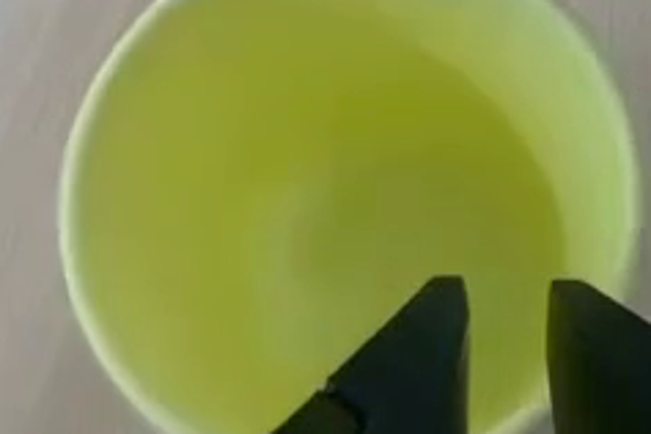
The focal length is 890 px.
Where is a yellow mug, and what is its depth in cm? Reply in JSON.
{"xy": [339, 179], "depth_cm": 18.3}
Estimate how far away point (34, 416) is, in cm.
20.7
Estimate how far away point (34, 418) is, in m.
0.207
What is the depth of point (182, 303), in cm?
14.5
